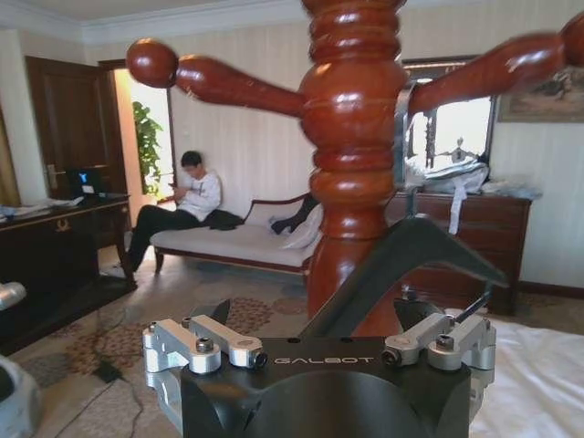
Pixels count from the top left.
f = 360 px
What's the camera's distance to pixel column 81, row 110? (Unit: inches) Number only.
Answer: 152.2
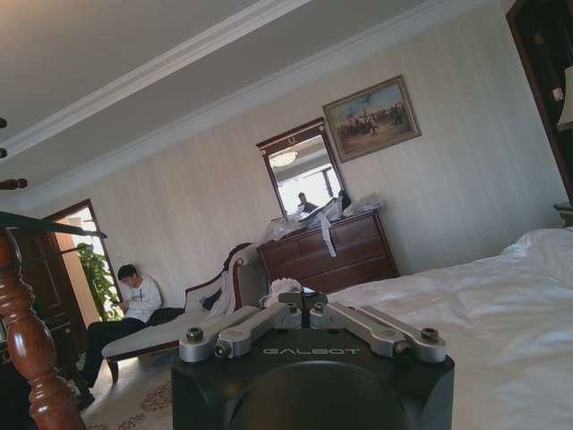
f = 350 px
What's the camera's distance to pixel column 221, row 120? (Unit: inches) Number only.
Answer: 153.1
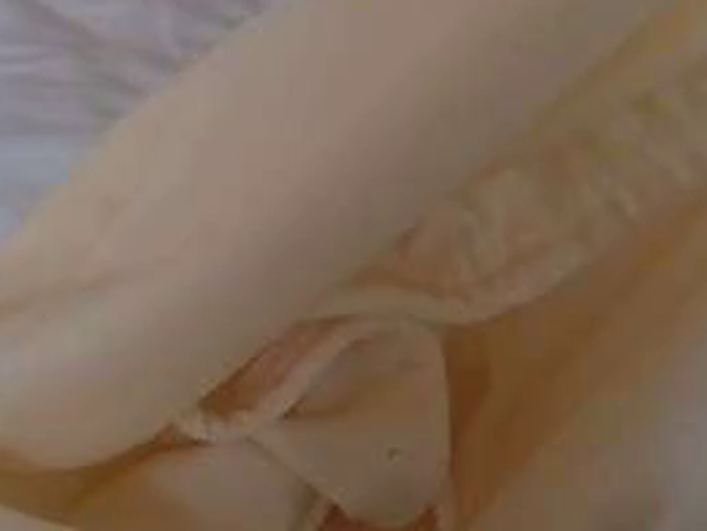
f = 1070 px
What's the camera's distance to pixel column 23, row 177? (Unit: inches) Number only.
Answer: 19.3
